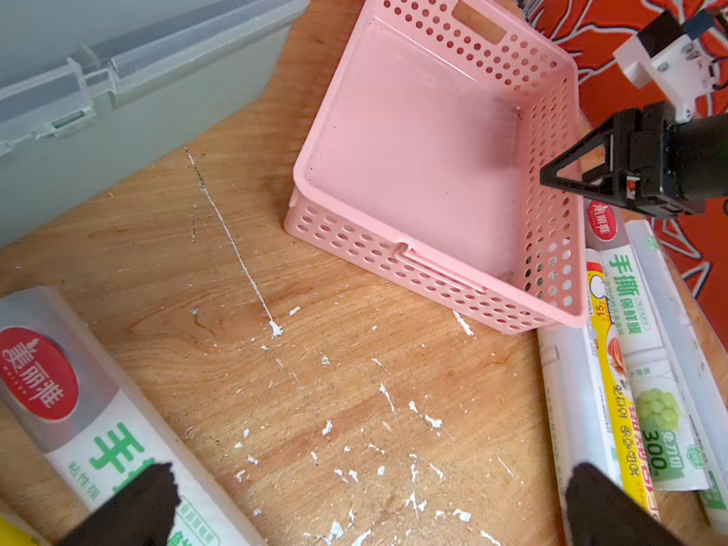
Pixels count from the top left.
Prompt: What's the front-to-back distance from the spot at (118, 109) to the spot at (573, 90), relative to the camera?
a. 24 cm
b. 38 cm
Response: a.

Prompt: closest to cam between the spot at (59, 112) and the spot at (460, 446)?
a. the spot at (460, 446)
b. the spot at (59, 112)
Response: b.

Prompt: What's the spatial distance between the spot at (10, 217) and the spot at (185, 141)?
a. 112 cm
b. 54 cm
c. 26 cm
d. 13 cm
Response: d.

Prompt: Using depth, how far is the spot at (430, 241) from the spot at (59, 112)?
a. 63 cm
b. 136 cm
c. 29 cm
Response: c.

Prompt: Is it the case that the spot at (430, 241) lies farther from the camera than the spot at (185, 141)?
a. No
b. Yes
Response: b.

